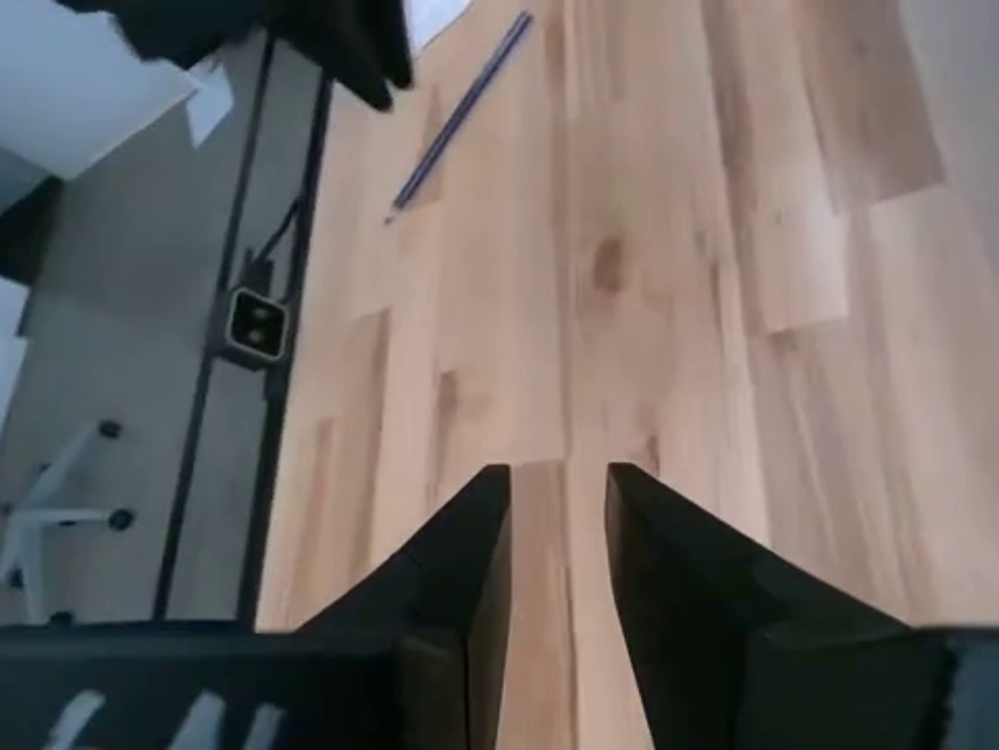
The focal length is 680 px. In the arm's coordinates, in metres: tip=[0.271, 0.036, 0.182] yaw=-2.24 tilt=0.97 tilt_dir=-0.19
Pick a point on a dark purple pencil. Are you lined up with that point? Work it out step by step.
Dark purple pencil: pixel (510, 42)
Where the gripper would land if lowered vertically: (819, 616)
Offset right in the picture ~ -0.123 m
Offset up in the picture ~ 0.386 m
Picture right, in the arm's axes = (cos(yaw), sin(yaw)) = (cos(-2.24), sin(-2.24)) = (-0.620, -0.784)
Picture up, in the arm's axes = (-sin(yaw), cos(yaw)) = (0.784, -0.620)
Move = offset right * picture right + offset up * picture up = -0.123 * (-0.620, -0.784) + 0.386 * (0.784, -0.620) = (0.379, -0.143) m
Target = tip + move = (0.271, 0.036) + (0.379, -0.143) = (0.650, -0.107) m
Distance to move = sqrt(0.379**2 + (-0.143)**2) = 0.405 m
Lined up (within 0.02 m)? 0.405 >= 0.02, so no
